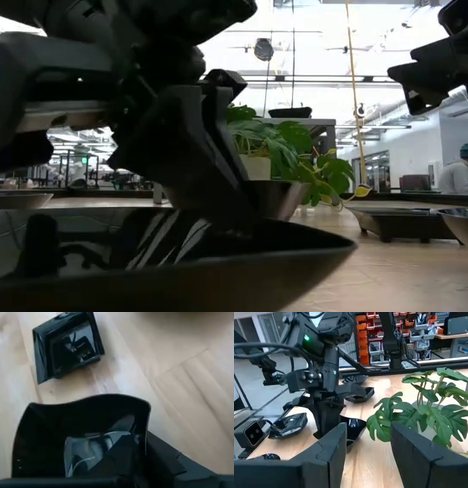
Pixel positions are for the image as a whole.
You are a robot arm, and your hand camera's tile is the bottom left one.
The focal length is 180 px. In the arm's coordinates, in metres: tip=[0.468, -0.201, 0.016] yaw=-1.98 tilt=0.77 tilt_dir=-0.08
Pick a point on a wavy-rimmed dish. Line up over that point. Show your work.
Wavy-rimmed dish: at (80, 434)
Where the gripper would land: (140, 441)
Gap right in the image ≈ -0.039 m
Gap up in the image ≈ 0.004 m
Image right, in the arm's axes = (cos(yaw), sin(yaw)) = (cos(-1.98), sin(-1.98)) = (-0.398, -0.917)
Image up, in the arm's axes = (-sin(yaw), cos(yaw)) = (0.917, -0.398)
Move = gap right × image right + gap up × image up = -0.039 × (-0.398, -0.917) + 0.004 × (0.917, -0.398) = (0.019, 0.034) m
Target = tip + move = (0.468, -0.201) + (0.019, 0.034) = (0.487, -0.167) m
Length of the move = √(0.019² + 0.034²) = 0.039 m
Lined up before the move (within 0.02 m)? 0.039 ≥ 0.02, so no
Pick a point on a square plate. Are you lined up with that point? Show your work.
Square plate: at (68, 341)
Where the gripper would land: (140, 441)
Gap right in the image ≈ -0.061 m
Gap up in the image ≈ 0.092 m
Image right, in the arm's axes = (cos(yaw), sin(yaw)) = (cos(-1.98), sin(-1.98)) = (-0.398, -0.917)
Image up, in the arm's axes = (-sin(yaw), cos(yaw)) = (0.917, -0.398)
Move = gap right × image right + gap up × image up = -0.061 × (-0.398, -0.917) + 0.092 × (0.917, -0.398) = (0.109, 0.019) m
Target = tip + move = (0.468, -0.201) + (0.109, 0.019) = (0.577, -0.182) m
Length of the move = √(0.109² + 0.019²) = 0.111 m
Lined up (within 0.02 m)? 0.111 ≥ 0.02, so no
